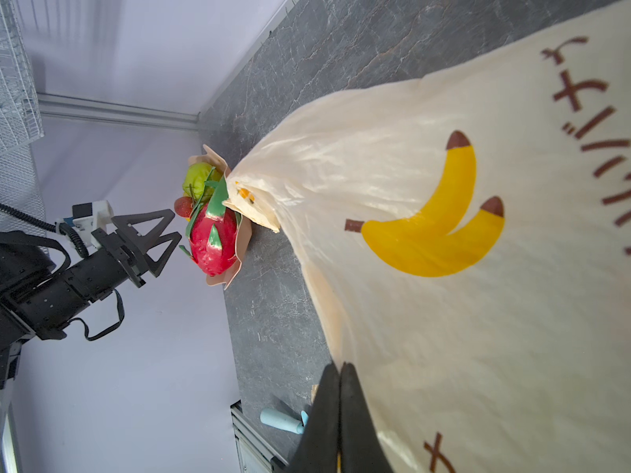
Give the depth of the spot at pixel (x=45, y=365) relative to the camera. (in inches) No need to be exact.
22
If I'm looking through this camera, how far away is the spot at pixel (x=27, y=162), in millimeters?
432
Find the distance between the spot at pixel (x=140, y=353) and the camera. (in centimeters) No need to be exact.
64
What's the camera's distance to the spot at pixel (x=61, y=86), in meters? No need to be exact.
0.53
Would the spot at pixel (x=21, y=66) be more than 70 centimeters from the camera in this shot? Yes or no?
No
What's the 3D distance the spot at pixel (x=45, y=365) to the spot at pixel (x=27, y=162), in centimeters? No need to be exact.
36
